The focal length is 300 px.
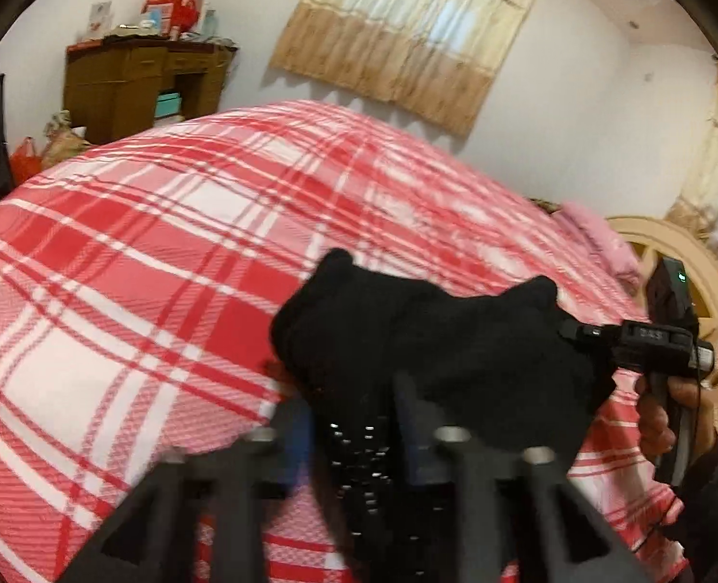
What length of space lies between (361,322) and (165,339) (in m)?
0.086

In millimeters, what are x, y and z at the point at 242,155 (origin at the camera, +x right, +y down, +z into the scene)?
(-116, -139, 259)

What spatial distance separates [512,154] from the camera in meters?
1.818

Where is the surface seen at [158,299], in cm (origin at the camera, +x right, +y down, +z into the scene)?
(-9.1, 0.3, 11.1)

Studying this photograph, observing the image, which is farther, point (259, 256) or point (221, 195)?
point (221, 195)

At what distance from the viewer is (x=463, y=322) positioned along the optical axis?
0.161 m

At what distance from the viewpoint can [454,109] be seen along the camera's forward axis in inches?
64.84

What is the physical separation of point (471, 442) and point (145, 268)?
0.513 ft

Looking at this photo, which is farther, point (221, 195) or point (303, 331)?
point (221, 195)

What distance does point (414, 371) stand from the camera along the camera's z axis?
133 mm

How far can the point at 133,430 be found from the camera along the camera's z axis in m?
0.069

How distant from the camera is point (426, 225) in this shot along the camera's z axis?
347 millimetres

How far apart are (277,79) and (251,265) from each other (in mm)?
2131

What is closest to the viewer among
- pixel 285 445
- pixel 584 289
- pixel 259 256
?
pixel 285 445

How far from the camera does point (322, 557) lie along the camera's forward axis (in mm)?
71

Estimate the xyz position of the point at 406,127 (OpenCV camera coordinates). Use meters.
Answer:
(0.335, -1.142, 1.810)

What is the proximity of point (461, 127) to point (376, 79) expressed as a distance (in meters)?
0.661

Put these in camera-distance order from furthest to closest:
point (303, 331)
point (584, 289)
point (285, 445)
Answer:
point (584, 289) > point (303, 331) > point (285, 445)

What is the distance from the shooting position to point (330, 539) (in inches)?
3.05

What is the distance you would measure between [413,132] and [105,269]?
82.94 inches

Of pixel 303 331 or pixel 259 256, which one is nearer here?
pixel 303 331

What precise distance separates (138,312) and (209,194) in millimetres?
120

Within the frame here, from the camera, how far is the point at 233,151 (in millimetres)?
257
